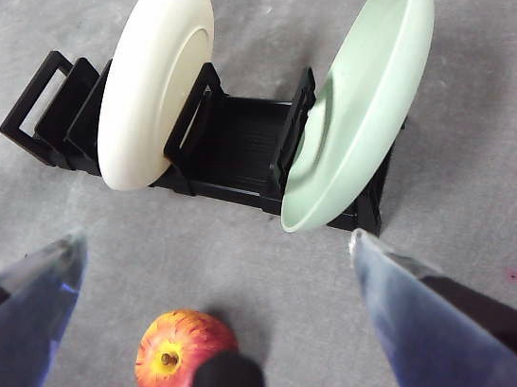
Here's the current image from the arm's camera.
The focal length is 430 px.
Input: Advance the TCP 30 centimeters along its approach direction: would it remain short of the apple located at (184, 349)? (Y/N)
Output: N
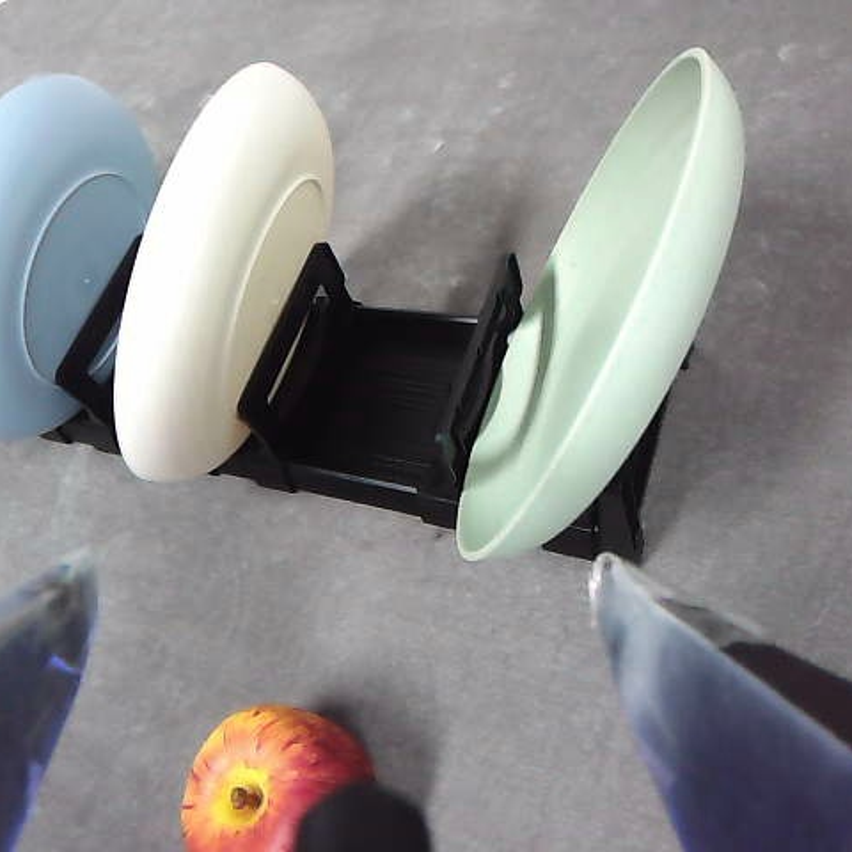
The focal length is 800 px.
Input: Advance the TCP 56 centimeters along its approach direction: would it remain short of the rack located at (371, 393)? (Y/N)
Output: N
